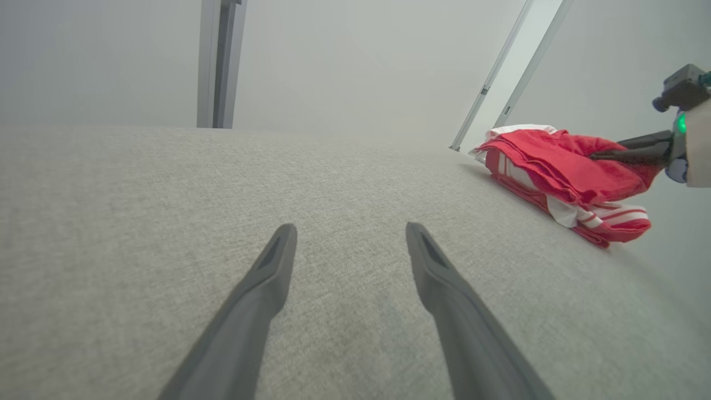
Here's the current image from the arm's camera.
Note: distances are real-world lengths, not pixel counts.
The distance from point (490, 61) to point (452, 316) is 1.201 m.
Point (378, 265) and point (306, 138) differ in depth, and the closer of them is point (378, 265).
The scene depth at point (175, 330) is 0.084 m.
The estimated depth of point (452, 316) from the camera is 0.067 m.
